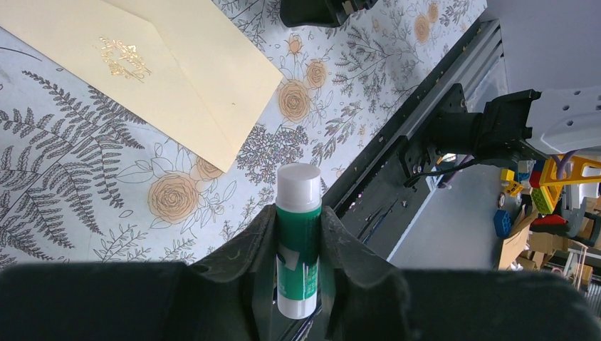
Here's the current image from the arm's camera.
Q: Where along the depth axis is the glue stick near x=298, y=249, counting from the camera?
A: around 12.9 centimetres
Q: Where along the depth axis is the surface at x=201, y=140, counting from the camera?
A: around 25.2 centimetres
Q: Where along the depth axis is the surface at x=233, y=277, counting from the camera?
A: around 6.1 centimetres
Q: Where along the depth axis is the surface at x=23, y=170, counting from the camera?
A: around 18.7 centimetres
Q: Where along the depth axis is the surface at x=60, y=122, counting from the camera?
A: around 19.5 centimetres
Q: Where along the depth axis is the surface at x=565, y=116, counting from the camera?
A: around 32.1 centimetres
